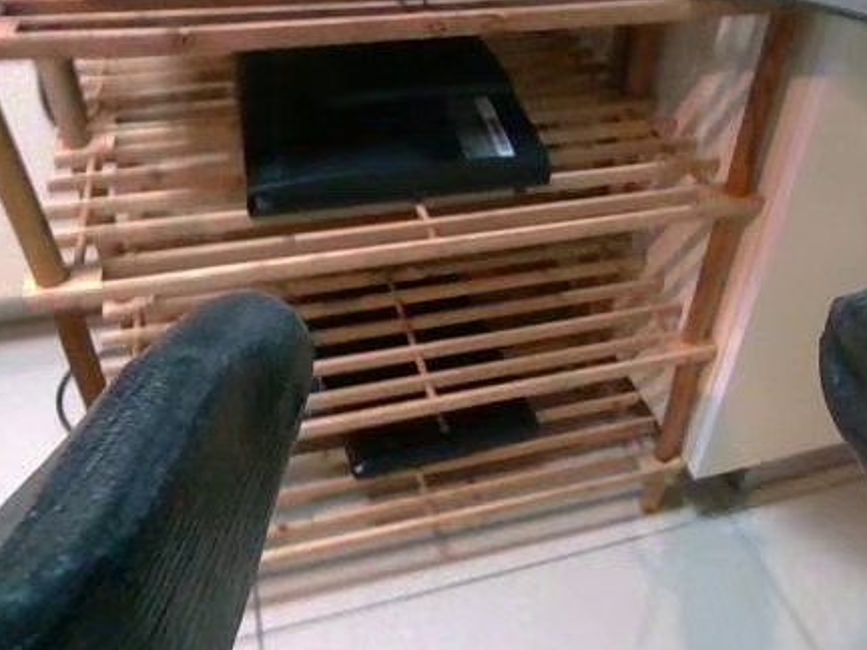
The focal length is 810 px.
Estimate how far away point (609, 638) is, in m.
0.848
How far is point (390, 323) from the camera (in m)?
0.847
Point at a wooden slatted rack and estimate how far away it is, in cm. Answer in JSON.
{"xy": [528, 279], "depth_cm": 90.9}
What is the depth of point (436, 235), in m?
0.661
